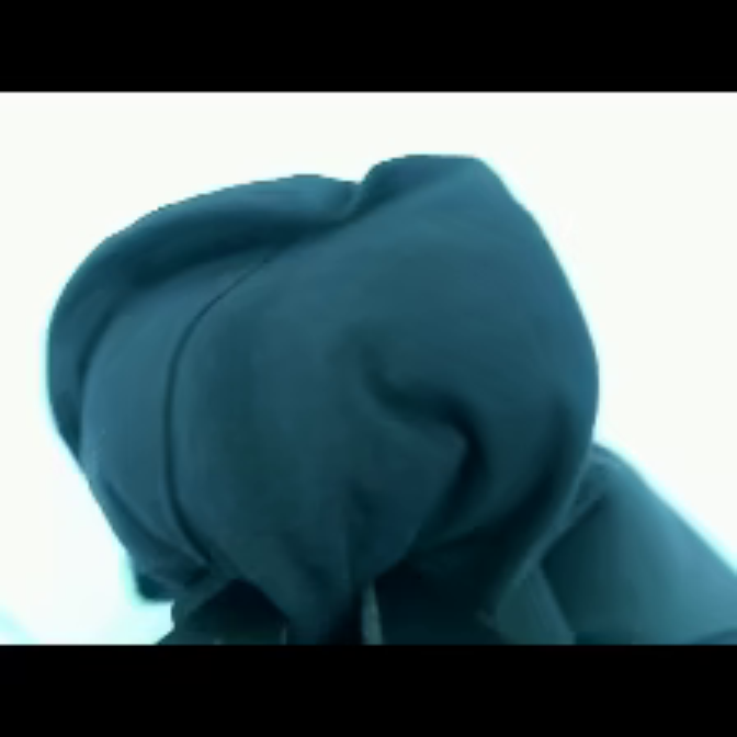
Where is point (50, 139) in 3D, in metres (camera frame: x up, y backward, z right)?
(0.222, -0.620, -0.221)

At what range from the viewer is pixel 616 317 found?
1.400 ft

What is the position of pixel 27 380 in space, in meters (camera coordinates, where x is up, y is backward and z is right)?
(0.022, -0.574, -0.222)

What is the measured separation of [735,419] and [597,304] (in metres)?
0.10

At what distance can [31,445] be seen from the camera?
560 mm

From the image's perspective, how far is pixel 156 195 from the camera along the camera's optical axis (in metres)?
0.57

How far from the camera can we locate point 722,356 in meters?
0.40

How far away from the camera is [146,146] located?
1.903 feet

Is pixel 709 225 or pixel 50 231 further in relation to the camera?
pixel 50 231

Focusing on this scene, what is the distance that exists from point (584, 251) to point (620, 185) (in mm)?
44

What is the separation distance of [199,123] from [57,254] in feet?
0.49

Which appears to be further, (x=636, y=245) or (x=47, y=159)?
(x=47, y=159)

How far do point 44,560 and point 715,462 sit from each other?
1.412 ft

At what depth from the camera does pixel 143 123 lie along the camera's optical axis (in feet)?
1.94

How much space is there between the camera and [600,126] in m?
0.45

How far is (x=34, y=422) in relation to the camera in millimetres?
563

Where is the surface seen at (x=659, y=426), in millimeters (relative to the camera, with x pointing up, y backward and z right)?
(-9, -407, 183)

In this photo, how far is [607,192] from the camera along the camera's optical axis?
446mm

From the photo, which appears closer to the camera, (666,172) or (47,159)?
(666,172)

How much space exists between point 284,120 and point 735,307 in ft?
1.07

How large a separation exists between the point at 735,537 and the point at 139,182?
0.46 m
